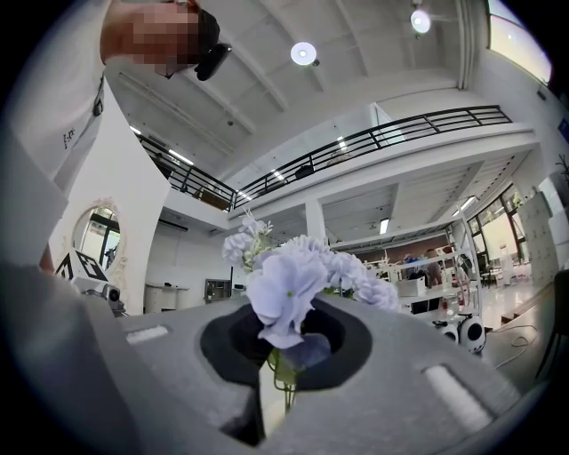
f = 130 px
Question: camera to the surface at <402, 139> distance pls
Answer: Roughly 1.83 meters.

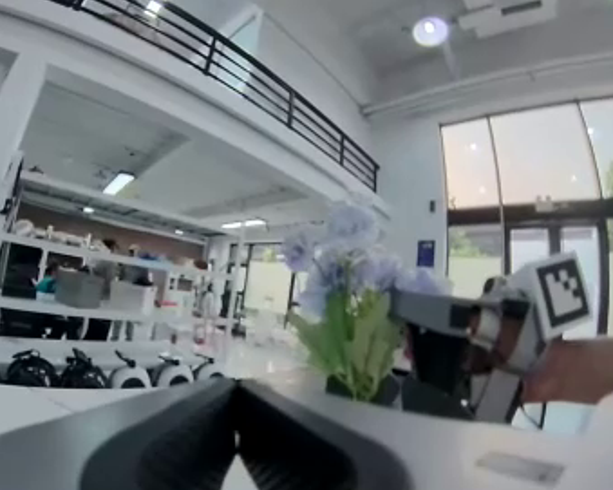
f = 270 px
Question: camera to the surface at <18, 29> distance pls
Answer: Roughly 0.83 meters.

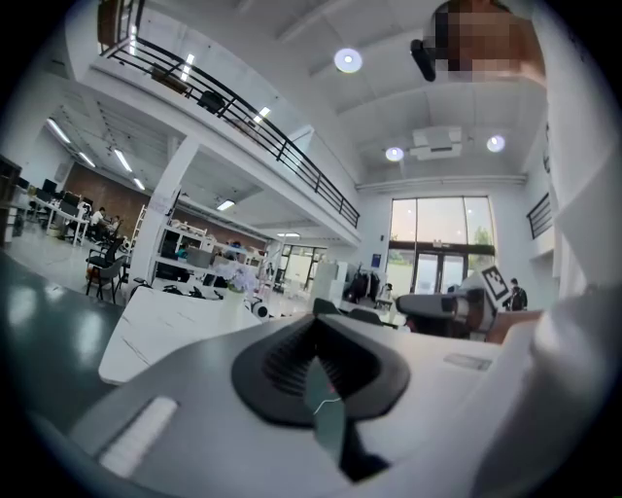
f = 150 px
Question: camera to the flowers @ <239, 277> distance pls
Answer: Roughly 0.44 meters.

